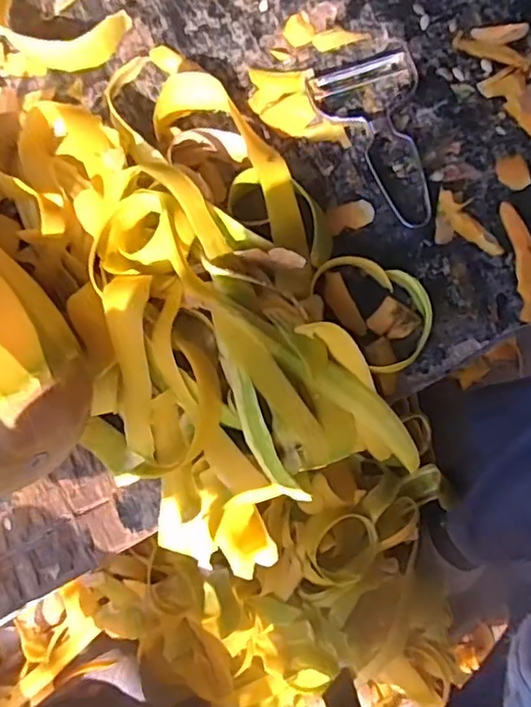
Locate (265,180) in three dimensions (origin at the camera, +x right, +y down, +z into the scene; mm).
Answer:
(1, -131, 464)

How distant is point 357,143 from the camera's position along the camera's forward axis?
1.652 ft

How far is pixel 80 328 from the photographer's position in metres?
0.458

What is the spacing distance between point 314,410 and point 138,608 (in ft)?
1.269

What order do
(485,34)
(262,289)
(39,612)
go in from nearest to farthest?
(262,289) → (485,34) → (39,612)

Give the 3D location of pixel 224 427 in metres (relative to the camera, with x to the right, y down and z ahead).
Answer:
(-0.029, 0.054, 0.441)

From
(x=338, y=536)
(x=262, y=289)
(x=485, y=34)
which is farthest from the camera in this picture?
(x=338, y=536)

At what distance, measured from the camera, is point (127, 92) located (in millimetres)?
538

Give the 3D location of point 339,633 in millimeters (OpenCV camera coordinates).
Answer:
(78, 294, 617)

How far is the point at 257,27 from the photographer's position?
0.535 m

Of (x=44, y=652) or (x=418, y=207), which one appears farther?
(x=44, y=652)

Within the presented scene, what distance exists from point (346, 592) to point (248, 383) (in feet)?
1.036

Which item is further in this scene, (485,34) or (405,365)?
(485,34)

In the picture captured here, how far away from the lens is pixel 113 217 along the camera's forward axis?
0.466 m

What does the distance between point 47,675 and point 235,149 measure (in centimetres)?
58.7

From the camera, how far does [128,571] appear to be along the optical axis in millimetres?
659

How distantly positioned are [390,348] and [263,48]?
28.5cm

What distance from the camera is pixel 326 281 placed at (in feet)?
1.597

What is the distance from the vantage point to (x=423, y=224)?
47.9cm

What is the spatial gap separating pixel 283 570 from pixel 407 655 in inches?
6.55

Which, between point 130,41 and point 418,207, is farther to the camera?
point 130,41

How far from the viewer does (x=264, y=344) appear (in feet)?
1.395

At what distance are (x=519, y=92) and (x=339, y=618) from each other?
1.730 feet
